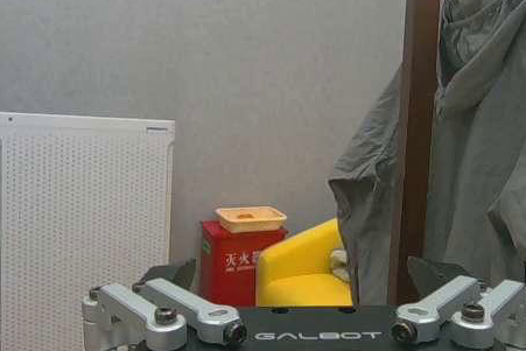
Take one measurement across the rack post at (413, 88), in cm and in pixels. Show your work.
Physical size ≈ 4.1 cm
Endpoints: (401, 88), (433, 90)
Size in the image = √((433 − 401)² + (90 − 88)²) = 32 px
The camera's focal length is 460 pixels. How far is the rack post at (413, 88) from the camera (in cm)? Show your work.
Depth = focal length × physical size ÷ size in the image = 460 × 4.1 ÷ 32 = 58.9 cm
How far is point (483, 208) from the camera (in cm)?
53.4
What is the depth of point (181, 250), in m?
2.079
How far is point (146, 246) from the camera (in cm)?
164.1
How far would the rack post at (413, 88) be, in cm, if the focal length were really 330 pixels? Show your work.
Depth = focal length × physical size ÷ size in the image = 330 × 4.1 ÷ 32 = 42.3 cm
